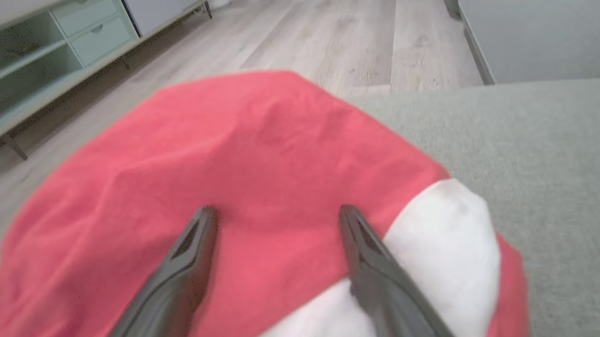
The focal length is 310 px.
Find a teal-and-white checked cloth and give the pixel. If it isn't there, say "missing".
missing
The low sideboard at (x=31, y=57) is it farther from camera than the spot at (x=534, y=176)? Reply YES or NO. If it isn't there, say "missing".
YES.
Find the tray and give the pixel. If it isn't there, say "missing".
missing
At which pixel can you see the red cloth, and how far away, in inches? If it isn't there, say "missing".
(x=251, y=138), 4.1 inches
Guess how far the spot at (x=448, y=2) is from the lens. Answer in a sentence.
Looking through the camera, the spot at (x=448, y=2) is about 59.4 inches away.
